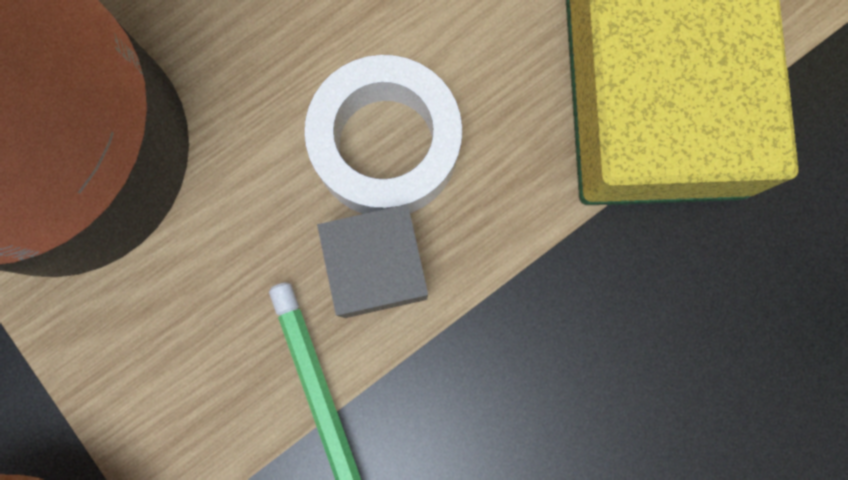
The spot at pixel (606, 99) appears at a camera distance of 0.218 m.
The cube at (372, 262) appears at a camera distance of 0.218 m.
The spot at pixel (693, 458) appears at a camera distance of 0.241 m.
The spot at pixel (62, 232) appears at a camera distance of 0.200 m.
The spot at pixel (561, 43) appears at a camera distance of 0.257 m.
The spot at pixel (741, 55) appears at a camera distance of 0.220 m.
